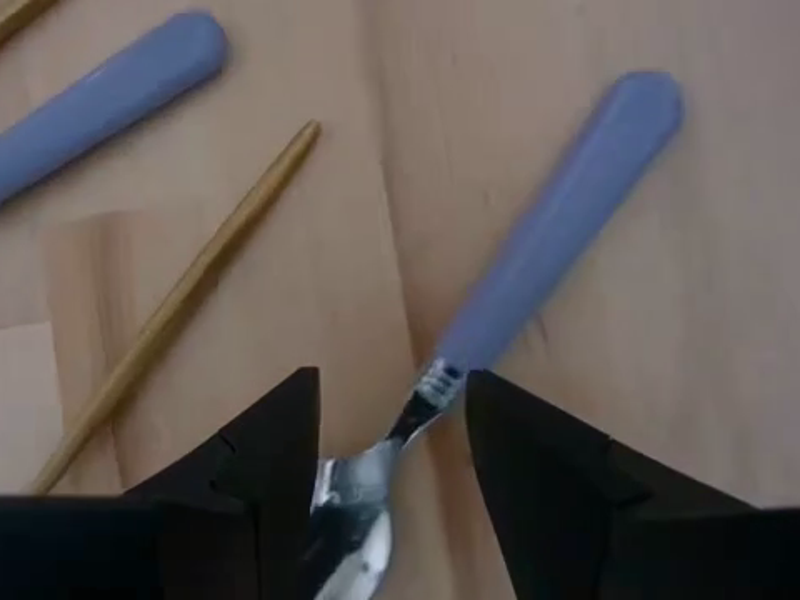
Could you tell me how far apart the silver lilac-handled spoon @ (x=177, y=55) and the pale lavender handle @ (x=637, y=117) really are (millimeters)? 117 mm
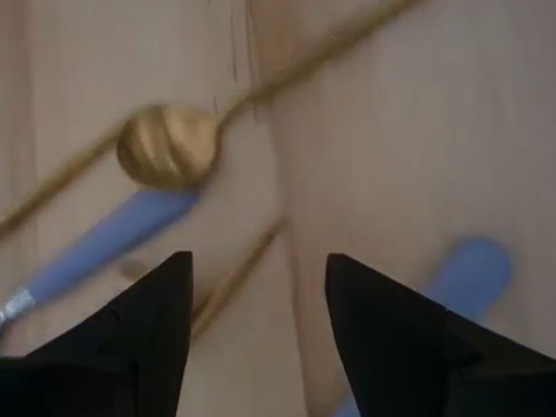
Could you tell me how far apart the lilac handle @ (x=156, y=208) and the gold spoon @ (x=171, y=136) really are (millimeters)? 31 mm
